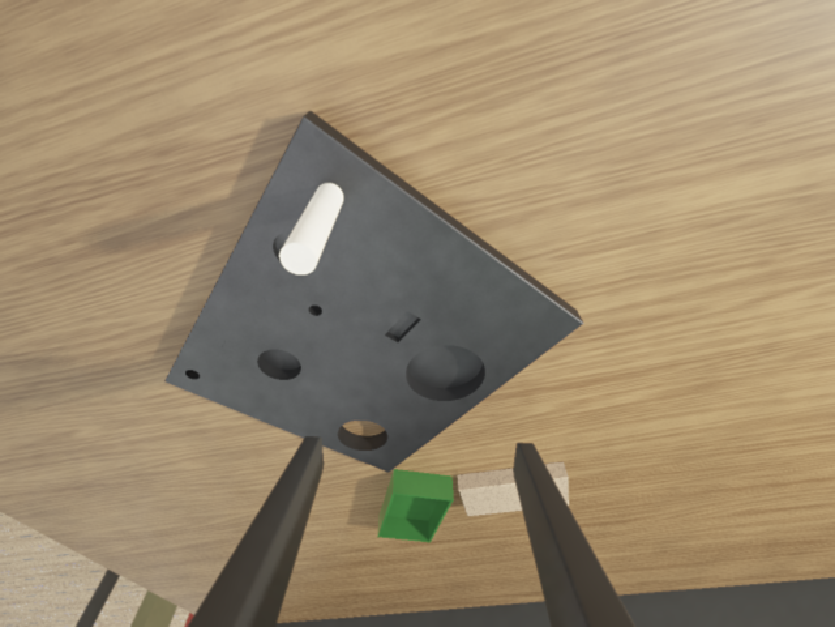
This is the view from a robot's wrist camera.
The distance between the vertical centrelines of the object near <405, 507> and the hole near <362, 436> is 11 centimeters.
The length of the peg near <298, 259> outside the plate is 5 centimeters.
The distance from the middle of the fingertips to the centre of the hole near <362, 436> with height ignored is 12 centimeters.
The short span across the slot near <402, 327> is 1 centimeter.
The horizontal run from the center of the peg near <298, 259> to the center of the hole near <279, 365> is 11 centimeters.
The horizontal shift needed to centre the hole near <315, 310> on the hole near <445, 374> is 8 centimeters.
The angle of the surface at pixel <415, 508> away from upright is 90 degrees.
